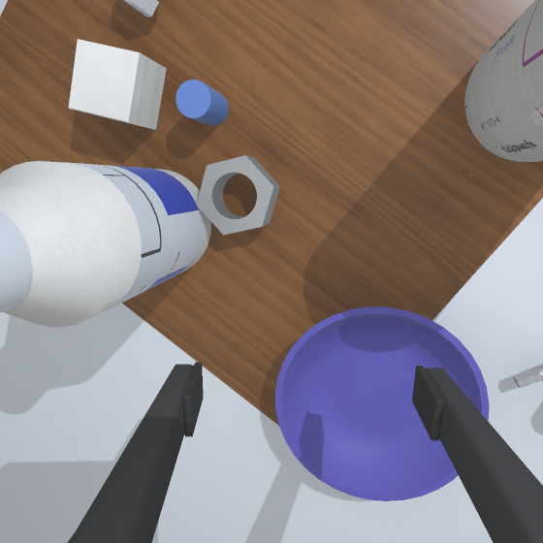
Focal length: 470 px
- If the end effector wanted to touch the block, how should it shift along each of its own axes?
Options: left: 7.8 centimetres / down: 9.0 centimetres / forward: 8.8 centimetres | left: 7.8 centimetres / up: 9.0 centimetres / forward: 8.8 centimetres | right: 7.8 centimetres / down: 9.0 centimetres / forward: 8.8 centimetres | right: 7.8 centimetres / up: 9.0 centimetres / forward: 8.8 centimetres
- left: 7.8 centimetres / up: 9.0 centimetres / forward: 8.8 centimetres
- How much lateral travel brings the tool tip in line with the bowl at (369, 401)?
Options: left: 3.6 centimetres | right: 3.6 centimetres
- right: 3.6 centimetres
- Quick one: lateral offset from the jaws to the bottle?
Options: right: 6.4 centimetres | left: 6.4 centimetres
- left: 6.4 centimetres
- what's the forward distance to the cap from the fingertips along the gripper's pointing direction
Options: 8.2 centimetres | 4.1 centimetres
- 8.2 centimetres
